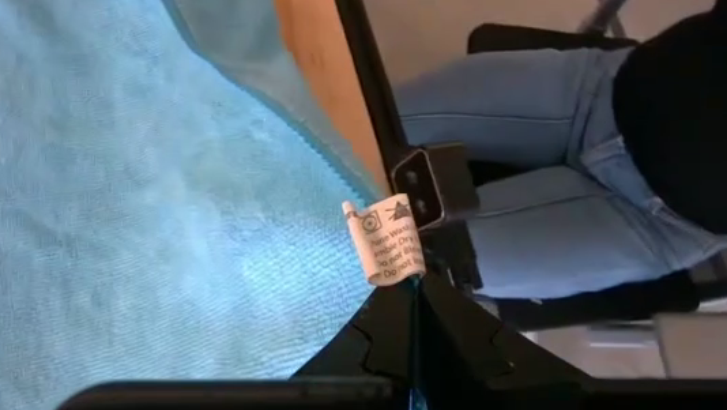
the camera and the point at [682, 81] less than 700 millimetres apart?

yes

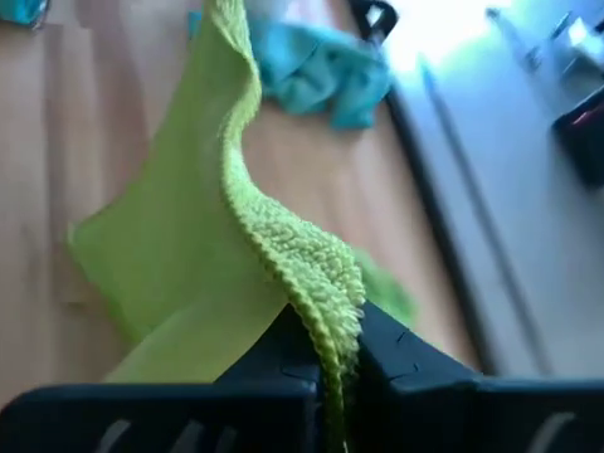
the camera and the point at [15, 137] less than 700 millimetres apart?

yes

